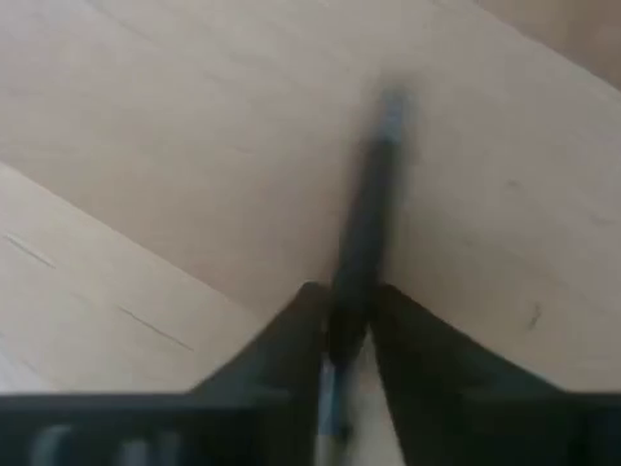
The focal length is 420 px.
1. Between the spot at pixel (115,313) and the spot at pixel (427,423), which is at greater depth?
The spot at pixel (115,313).
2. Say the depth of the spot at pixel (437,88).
8.3 cm.
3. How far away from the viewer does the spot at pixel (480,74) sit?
8.2 cm.
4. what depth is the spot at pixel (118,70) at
8.5 cm.
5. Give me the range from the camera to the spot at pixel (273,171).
8.7 cm.
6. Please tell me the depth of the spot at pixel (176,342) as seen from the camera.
9.3 cm.
